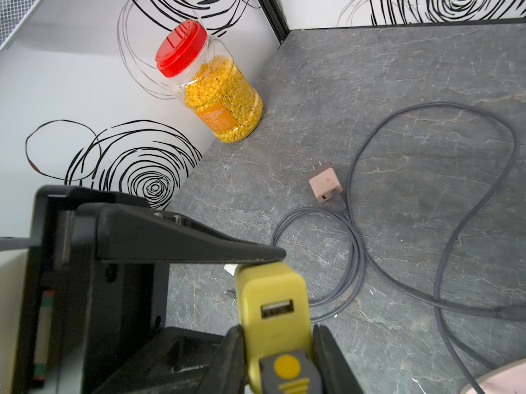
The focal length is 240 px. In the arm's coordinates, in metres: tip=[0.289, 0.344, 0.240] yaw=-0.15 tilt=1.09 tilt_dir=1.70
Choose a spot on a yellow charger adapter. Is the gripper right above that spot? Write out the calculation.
Yellow charger adapter: at (273, 304)
Spot straight below the gripper: (279, 338)
Error right in the image: about 0.005 m (measured parallel to the ground, though from here the point appears left of the landing spot)
Error up in the image: about 0.010 m
Image right, in the arm's axes = (cos(yaw), sin(yaw)) = (cos(-0.15), sin(-0.15)) = (0.989, -0.149)
Image up, in the arm's axes = (-sin(yaw), cos(yaw)) = (0.149, 0.989)
Move = error right * image right + error up * image up = 0.005 * (0.989, -0.149) + 0.010 * (0.149, 0.989) = (0.006, 0.009) m
Goal = tip + move = (0.289, 0.344) + (0.006, 0.009) = (0.295, 0.353) m
Distance to move = sqrt(0.006^2 + 0.009^2) = 0.011 m
Lined up (within 0.02 m)? 0.011 < 0.02, so yes
